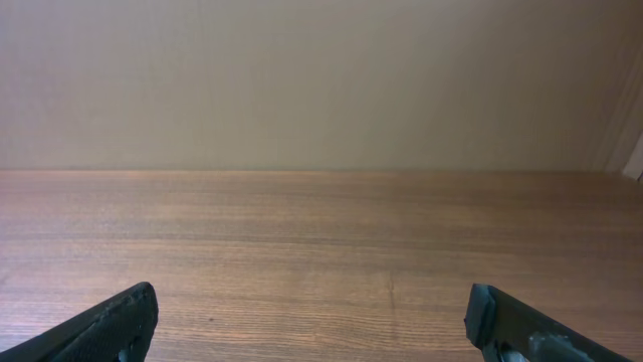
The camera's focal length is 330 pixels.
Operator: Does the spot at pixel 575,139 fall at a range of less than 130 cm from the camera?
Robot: yes
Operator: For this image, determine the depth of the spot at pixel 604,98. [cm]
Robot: approx. 55.9 cm
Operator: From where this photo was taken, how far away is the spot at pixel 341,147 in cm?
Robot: approx. 62.3 cm
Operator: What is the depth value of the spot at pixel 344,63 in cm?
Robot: approx. 55.6 cm
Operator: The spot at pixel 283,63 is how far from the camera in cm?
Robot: approx. 56.1 cm
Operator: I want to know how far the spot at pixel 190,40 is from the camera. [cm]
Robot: approx. 55.0 cm
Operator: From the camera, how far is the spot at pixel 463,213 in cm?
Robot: approx. 48.5 cm
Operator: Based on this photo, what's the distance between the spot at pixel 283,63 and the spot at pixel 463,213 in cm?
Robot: approx. 38.0 cm
